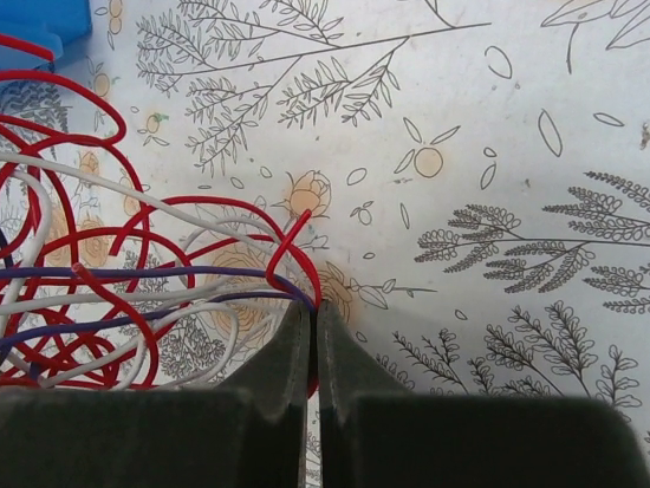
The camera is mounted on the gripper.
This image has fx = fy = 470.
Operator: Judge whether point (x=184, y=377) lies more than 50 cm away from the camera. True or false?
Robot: False.
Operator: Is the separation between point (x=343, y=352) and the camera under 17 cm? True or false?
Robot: True.
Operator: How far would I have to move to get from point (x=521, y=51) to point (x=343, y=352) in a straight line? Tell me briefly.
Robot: The distance from point (x=521, y=51) to point (x=343, y=352) is 9.5 cm.
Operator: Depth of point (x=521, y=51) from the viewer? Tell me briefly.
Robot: The depth of point (x=521, y=51) is 12.7 cm.
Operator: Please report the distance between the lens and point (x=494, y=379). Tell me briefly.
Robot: In this image, the depth of point (x=494, y=379) is roughly 14.2 cm.
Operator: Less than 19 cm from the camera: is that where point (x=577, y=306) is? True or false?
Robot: True.
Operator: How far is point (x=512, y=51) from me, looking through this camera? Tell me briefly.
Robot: The camera is separated from point (x=512, y=51) by 12.8 cm.
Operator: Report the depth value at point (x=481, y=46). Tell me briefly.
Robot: The distance between the lens and point (x=481, y=46) is 13.3 cm.
